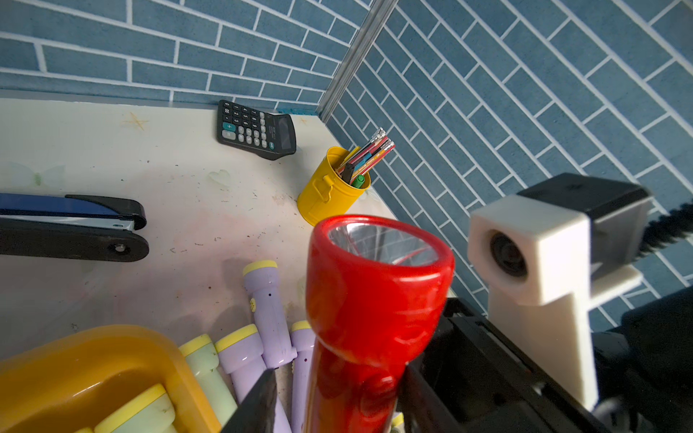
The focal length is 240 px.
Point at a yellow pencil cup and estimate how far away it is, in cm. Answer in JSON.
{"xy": [328, 196], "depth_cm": 40.8}
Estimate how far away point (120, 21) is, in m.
0.325
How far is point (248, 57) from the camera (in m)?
0.478
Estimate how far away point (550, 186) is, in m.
0.101
